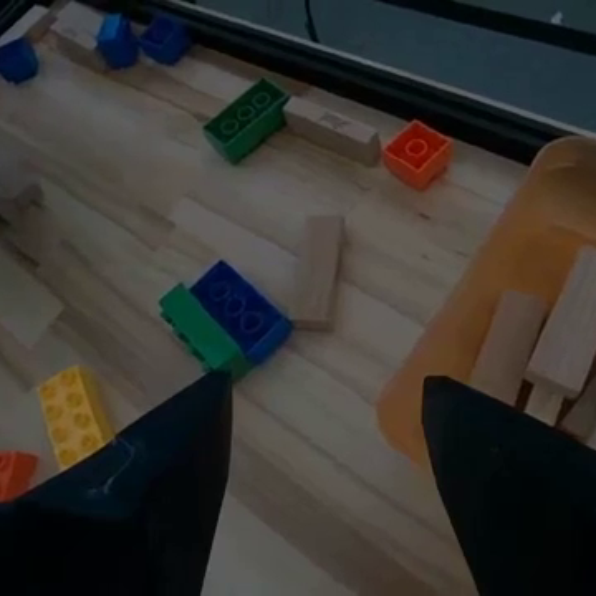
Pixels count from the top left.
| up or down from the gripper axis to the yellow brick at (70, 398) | Down. |
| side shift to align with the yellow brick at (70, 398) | Left by 14.6 cm. |
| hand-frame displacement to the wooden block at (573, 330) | Right by 12.9 cm, down by 4.8 cm and forward by 14.2 cm. |
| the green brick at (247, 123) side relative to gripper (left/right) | Left. |
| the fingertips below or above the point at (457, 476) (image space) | Above. |
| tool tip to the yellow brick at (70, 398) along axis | 20.0 cm. |
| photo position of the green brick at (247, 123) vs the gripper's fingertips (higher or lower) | Higher. |
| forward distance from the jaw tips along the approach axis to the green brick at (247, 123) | 32.9 cm. |
